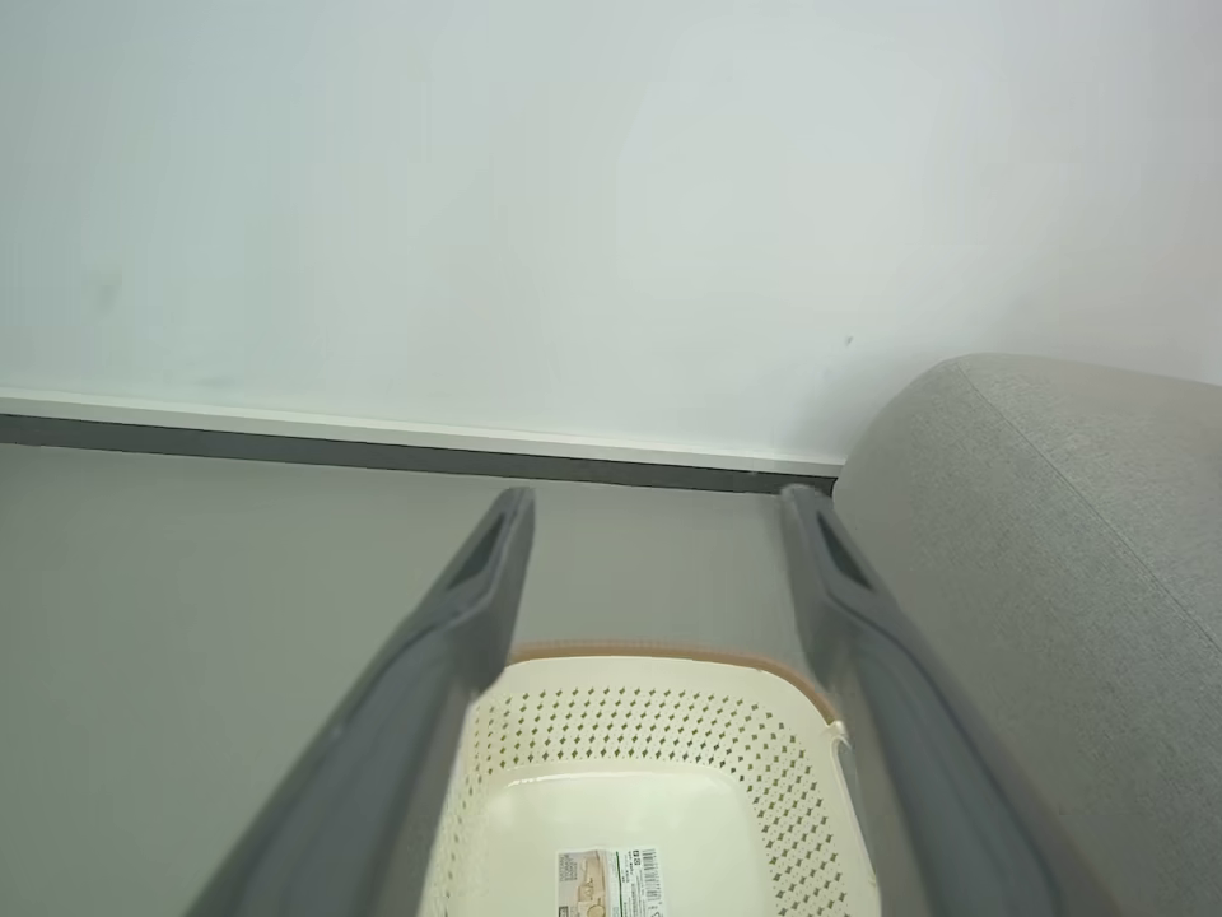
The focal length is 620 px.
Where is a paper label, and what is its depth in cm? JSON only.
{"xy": [609, 880], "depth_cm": 49.6}
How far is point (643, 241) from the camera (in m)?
0.622
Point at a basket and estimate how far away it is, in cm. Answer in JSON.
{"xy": [648, 800], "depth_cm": 54.4}
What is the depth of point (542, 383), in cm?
70.7
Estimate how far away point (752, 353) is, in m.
0.734
